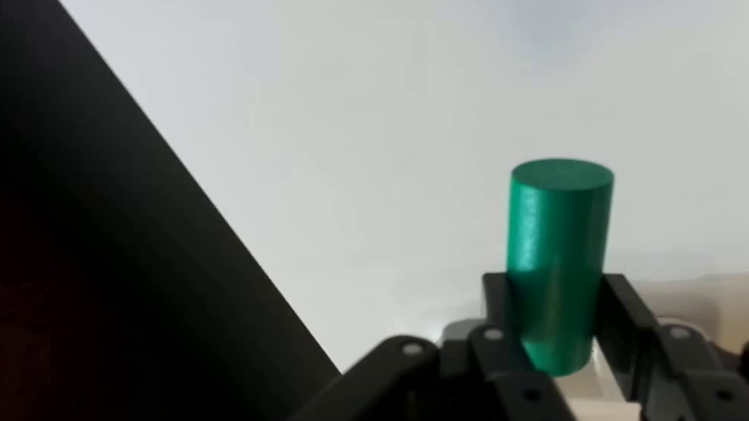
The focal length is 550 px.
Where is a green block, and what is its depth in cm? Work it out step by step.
Position in the image: (559, 215)
Edge pixels: (506, 261), (601, 271)
Apparent span = √((601 − 506)² + (271 − 261)²) = 96 px
True span ≈ 2.7 cm
Depth = focal length × true span / apparent span = 550 × 2.7 / 96 = 15.5 cm
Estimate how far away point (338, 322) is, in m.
0.50
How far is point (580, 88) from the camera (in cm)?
31.4
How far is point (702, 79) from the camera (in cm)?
30.1
